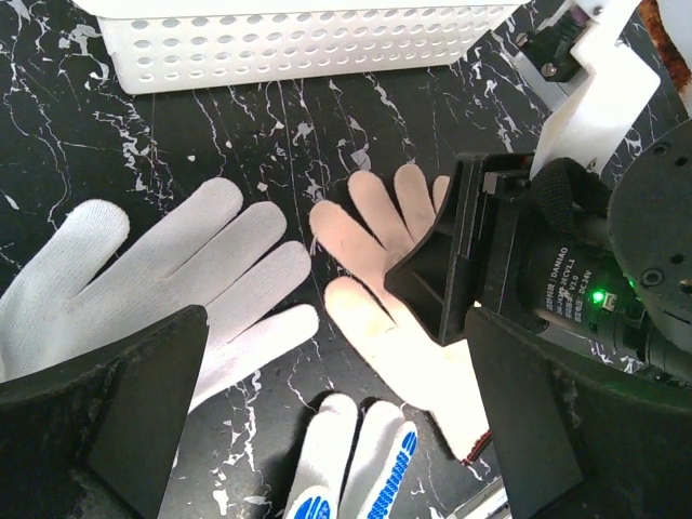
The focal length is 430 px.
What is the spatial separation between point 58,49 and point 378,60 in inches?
8.42

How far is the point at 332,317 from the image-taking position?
0.286 meters

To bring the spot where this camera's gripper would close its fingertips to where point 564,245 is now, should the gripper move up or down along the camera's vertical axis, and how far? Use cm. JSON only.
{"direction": "up", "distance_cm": 2.6}

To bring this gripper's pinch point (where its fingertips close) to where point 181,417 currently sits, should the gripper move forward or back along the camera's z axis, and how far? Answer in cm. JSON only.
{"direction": "back", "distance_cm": 2.3}

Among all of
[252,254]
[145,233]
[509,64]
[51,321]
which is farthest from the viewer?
[509,64]

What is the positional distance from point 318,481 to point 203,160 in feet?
0.690

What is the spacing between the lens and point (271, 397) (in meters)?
0.263

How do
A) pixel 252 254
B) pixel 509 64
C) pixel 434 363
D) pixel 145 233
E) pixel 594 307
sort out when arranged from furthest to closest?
pixel 509 64
pixel 434 363
pixel 252 254
pixel 145 233
pixel 594 307

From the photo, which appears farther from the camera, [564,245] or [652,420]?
[564,245]

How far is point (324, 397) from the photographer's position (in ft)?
0.898

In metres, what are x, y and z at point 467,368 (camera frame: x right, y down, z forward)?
(0.092, 0.074, 0.300)

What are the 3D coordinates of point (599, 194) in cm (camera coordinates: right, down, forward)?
(11.8, -3.1, 19.0)

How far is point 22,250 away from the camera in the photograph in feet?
0.764

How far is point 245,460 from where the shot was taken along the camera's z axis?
250 mm

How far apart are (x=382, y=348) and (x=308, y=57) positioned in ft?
0.667

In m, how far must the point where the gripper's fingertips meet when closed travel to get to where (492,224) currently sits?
0.095

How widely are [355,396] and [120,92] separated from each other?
249 millimetres

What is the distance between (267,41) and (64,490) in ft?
0.821

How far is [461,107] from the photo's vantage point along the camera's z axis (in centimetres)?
36.3

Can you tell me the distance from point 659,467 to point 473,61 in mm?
391

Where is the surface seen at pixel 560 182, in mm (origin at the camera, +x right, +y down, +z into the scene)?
(95, -35, 179)

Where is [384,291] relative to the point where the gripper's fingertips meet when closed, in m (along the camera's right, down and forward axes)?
(0.032, 0.000, 0.140)

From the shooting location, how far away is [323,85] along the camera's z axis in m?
0.321

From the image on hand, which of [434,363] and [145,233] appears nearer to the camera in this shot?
[145,233]

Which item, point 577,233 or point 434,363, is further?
point 434,363

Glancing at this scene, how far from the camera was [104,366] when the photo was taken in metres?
0.090

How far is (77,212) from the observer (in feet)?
0.773
